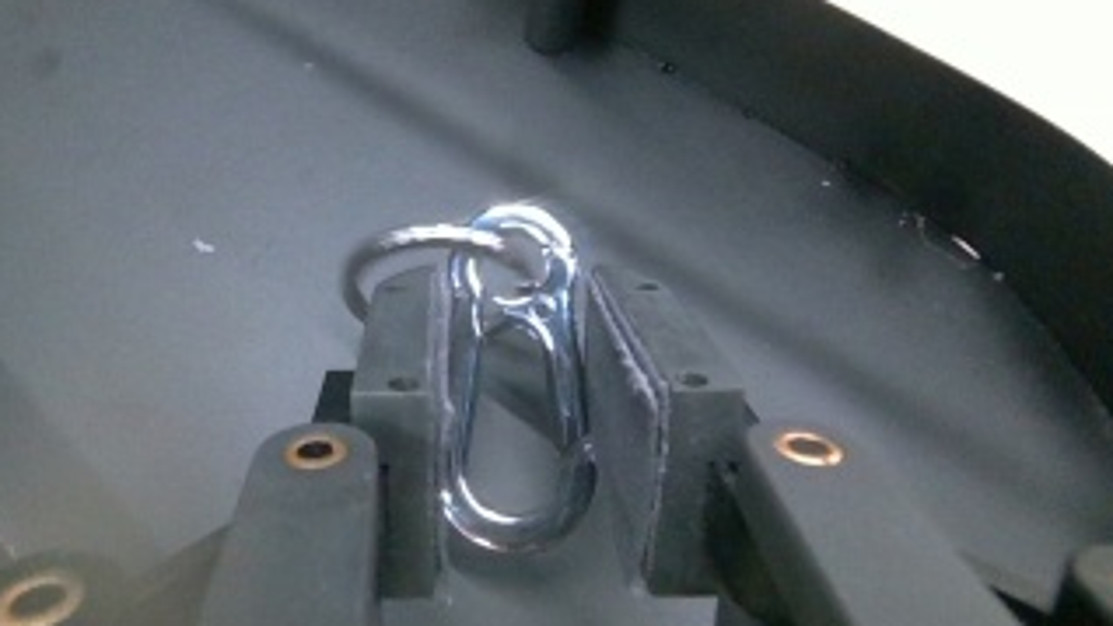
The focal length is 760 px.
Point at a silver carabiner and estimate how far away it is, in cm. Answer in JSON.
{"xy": [537, 313], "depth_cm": 10.2}
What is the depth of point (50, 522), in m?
0.121
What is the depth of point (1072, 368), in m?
0.125
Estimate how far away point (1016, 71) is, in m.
0.163
